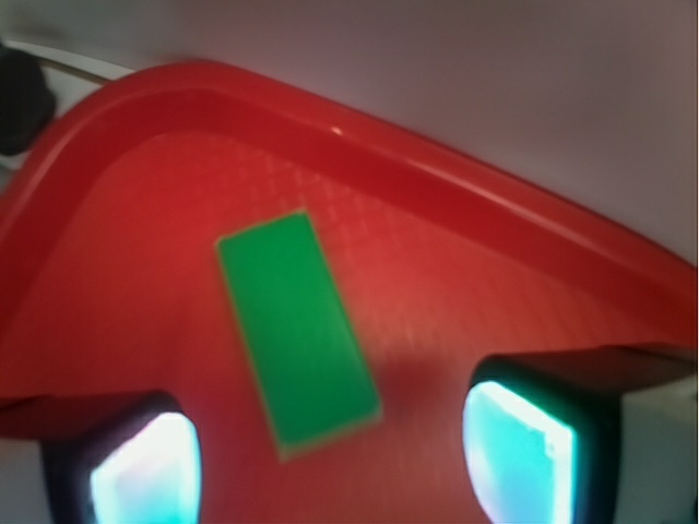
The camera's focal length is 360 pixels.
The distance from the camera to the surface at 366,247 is 0.119 m.
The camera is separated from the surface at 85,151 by 0.122 m.
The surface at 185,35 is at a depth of 0.119 m.
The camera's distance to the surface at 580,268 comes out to 0.112 m.
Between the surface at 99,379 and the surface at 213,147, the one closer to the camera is the surface at 99,379.
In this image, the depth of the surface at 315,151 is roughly 0.123 m.
